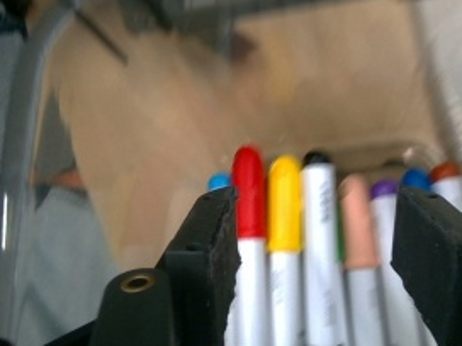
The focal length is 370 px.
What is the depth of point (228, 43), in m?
0.24
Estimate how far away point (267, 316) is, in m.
0.18
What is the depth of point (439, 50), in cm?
20.5
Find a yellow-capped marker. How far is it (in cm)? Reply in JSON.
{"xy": [284, 175], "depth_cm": 19.0}
